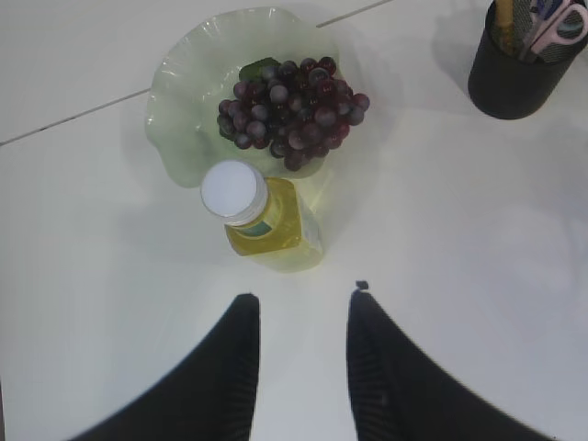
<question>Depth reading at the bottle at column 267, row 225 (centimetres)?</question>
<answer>32.2 cm</answer>
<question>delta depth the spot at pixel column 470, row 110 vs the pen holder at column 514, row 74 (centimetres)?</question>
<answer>8.6 cm</answer>
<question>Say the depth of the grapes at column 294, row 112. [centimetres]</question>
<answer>43.8 cm</answer>
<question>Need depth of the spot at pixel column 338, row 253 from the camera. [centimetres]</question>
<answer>46.4 cm</answer>
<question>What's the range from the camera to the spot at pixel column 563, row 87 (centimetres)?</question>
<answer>46.1 cm</answer>
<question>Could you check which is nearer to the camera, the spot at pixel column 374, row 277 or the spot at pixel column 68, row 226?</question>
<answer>the spot at pixel column 374, row 277</answer>
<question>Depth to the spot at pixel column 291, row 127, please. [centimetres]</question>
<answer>43.3 cm</answer>
